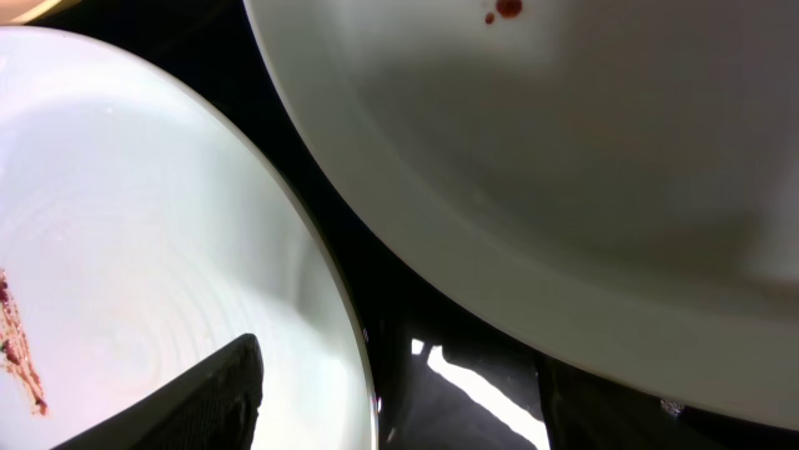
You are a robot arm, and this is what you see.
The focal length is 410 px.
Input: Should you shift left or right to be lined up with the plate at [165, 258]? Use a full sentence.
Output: Relative to my fingers, the plate at [165, 258] is on my left.
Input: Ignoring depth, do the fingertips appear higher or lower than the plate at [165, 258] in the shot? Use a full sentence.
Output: In the shot, the fingertips appear lower than the plate at [165, 258].
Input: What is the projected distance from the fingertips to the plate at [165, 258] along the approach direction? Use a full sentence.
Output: Counting only the direction the gripper points, the plate at [165, 258] is ahead of the jaw tips by 1.5 inches.
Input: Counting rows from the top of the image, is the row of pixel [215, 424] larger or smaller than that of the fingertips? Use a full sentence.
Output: The row number is larger for pixel [215, 424].
